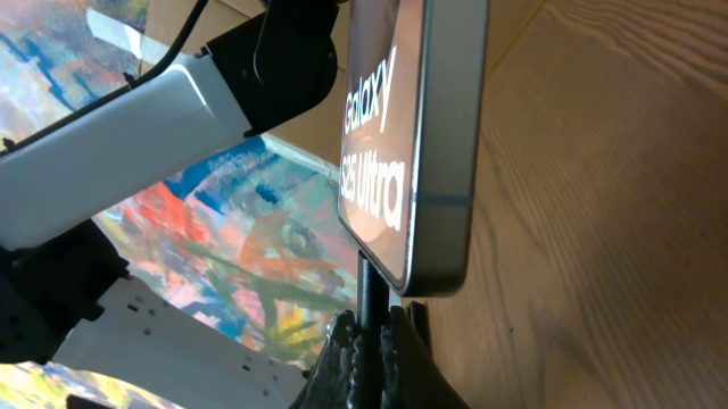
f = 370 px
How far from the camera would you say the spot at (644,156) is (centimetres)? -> 31.4 centimetres
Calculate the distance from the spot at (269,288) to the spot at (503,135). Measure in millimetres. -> 836 millimetres
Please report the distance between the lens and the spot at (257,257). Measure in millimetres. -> 1046 millimetres
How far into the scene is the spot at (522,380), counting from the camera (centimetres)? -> 33.1 centimetres
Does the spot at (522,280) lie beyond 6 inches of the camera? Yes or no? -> yes
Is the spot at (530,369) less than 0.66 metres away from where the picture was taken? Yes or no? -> yes
